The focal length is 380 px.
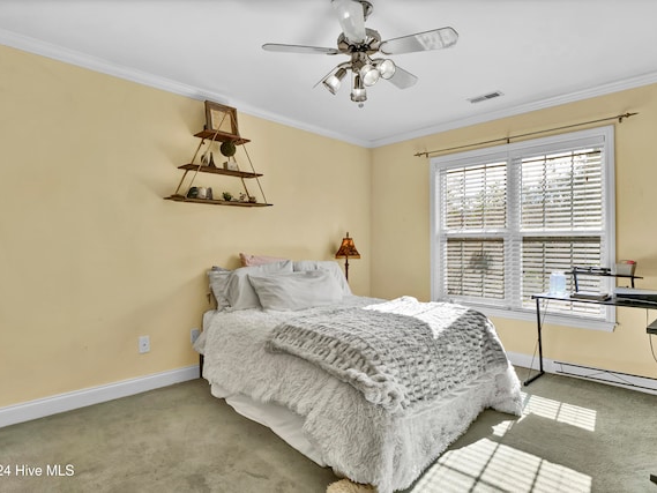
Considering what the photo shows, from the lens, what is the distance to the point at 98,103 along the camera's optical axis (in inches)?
110

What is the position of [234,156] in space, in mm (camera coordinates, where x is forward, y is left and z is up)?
(3546, 868, 840)

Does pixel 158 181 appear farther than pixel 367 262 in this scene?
No

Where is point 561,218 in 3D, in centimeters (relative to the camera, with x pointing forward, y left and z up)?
(330, -207, 25)

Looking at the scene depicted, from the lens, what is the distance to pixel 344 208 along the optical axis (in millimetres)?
4559

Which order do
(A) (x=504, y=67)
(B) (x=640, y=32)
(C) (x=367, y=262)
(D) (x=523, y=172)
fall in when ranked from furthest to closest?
(C) (x=367, y=262) > (D) (x=523, y=172) > (A) (x=504, y=67) > (B) (x=640, y=32)

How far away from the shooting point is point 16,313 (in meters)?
2.48

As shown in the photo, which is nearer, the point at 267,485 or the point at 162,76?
the point at 267,485

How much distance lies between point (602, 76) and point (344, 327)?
2825 mm

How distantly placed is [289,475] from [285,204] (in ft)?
8.55

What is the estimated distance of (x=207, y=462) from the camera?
202cm

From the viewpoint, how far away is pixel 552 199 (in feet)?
11.0

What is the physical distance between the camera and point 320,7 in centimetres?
208

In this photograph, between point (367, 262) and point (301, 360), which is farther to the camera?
point (367, 262)

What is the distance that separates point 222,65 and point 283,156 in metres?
1.24

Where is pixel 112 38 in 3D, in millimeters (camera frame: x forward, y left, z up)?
(2484, 1395, 1345)

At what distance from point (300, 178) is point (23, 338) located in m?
2.67

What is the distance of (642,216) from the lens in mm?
2894

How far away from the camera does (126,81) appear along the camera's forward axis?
2.92m

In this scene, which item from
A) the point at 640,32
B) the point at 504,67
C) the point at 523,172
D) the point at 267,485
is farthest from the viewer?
the point at 523,172

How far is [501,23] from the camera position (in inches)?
88.0

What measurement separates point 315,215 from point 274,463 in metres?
2.70

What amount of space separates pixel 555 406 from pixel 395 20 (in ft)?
9.07
